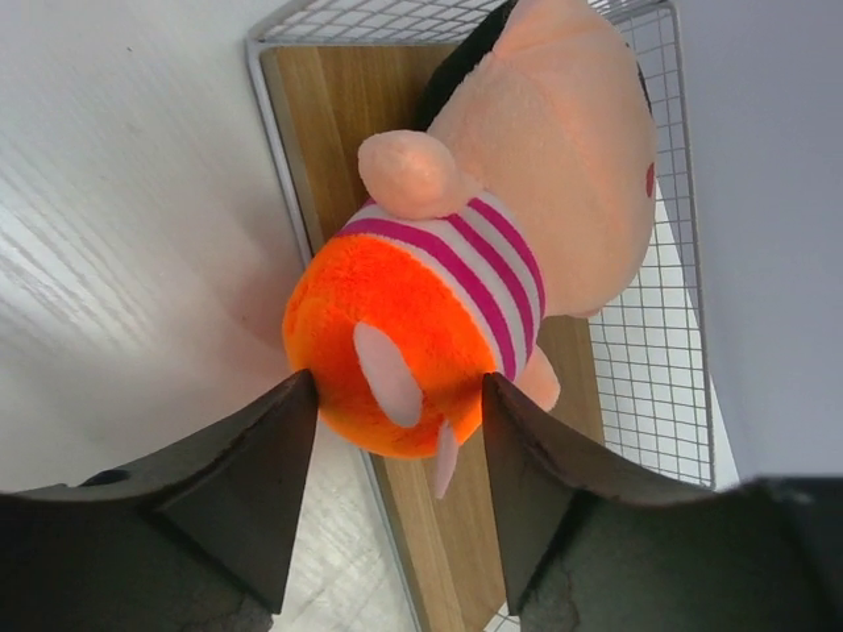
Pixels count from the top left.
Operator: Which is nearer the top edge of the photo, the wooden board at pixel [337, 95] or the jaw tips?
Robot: The wooden board at pixel [337, 95]
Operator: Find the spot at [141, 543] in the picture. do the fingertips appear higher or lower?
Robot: Higher
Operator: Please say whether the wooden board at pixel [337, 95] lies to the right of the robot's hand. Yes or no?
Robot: No
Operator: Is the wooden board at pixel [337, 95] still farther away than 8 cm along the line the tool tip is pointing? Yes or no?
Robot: Yes
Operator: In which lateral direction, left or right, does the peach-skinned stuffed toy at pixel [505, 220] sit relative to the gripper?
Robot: right
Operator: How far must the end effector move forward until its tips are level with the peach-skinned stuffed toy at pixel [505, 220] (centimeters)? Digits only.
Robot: 4.5
